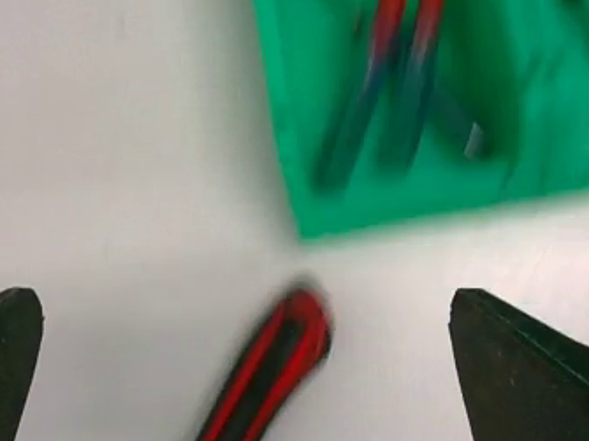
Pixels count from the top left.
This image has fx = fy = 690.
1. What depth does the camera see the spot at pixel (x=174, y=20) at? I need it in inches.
About 15.5 in from the camera.
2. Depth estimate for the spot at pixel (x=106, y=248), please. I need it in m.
That's 0.384 m.
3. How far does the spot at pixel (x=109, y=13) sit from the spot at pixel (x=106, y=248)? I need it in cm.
Roughly 13.7 cm in a straight line.
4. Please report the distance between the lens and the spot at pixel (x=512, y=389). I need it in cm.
It's 11.4 cm away.
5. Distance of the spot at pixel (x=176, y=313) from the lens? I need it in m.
That's 0.378 m.
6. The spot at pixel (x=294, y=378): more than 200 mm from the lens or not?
yes
